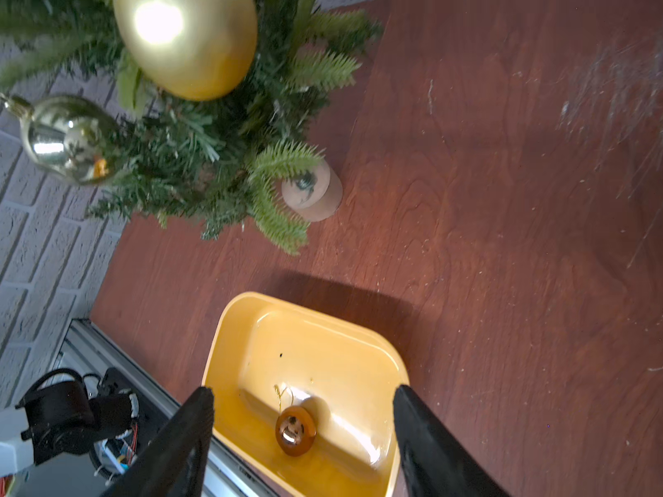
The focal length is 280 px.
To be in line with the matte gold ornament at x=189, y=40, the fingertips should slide 4.5 cm to the left.
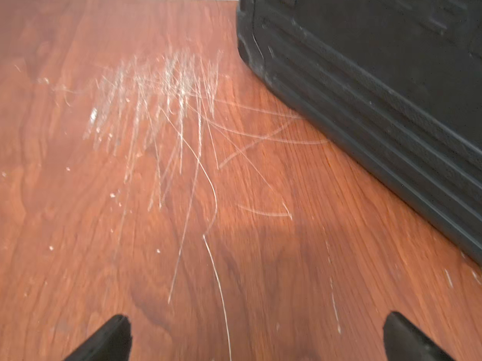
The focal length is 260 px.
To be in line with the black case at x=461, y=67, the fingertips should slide 10.1 cm to the right.
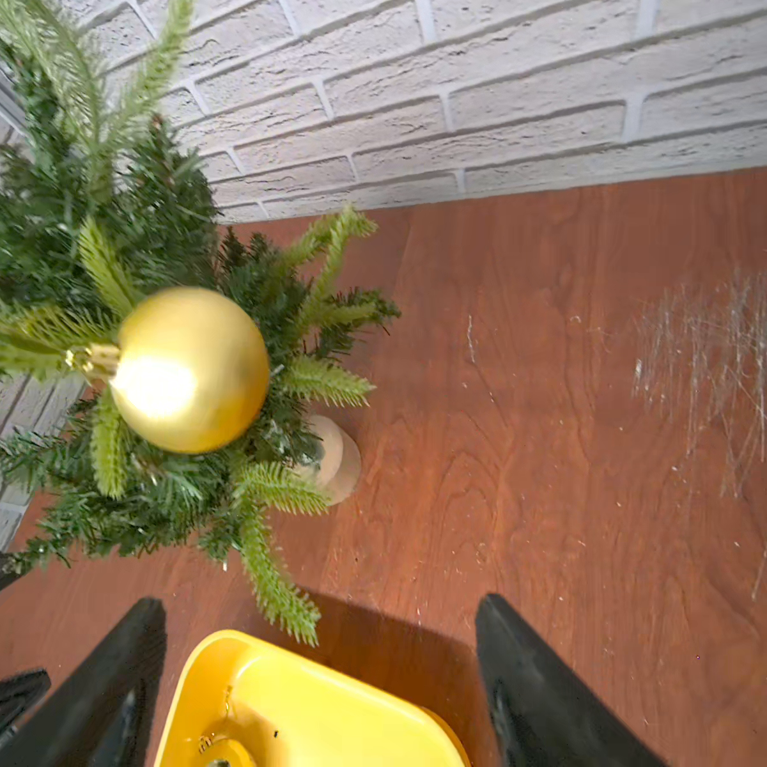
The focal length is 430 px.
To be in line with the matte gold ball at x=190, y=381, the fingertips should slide 4.6 cm to the left.
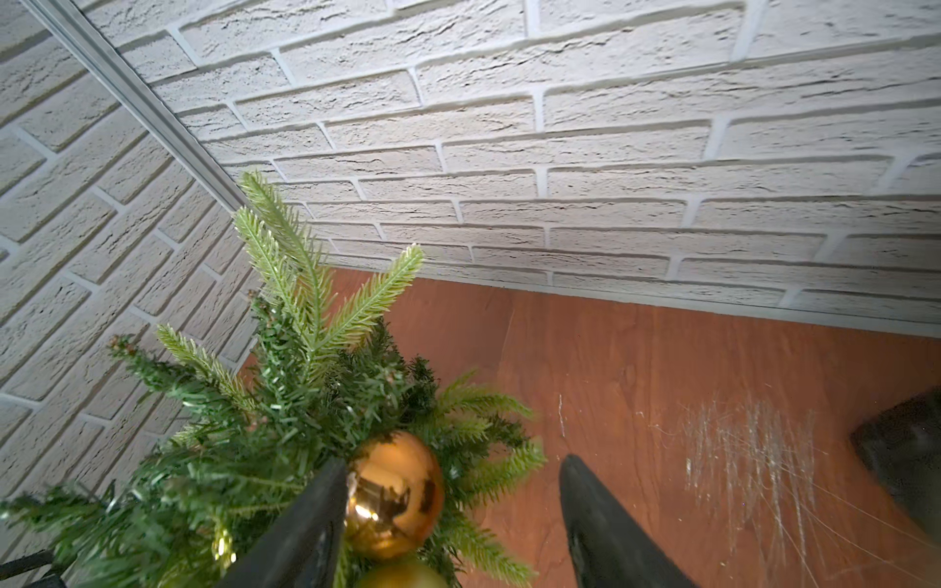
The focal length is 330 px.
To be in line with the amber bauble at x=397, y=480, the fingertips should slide 2.6 cm to the left.
